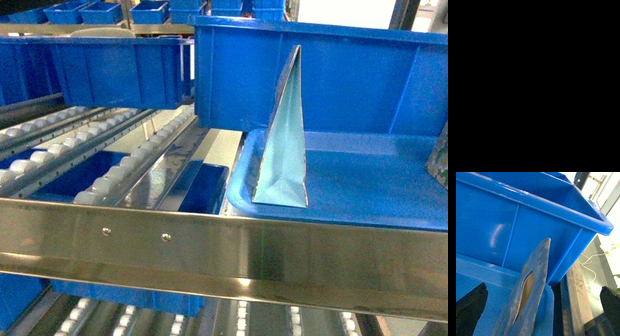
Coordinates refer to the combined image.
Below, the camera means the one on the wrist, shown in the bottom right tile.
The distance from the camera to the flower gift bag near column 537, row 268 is 4.3 in.
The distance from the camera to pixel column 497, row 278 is 10.1 in.
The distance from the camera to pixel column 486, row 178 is 6.9 in.
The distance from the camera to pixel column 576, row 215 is 7.7 in.
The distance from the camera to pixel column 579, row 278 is 13.5 in.
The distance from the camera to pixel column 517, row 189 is 7.2 in.
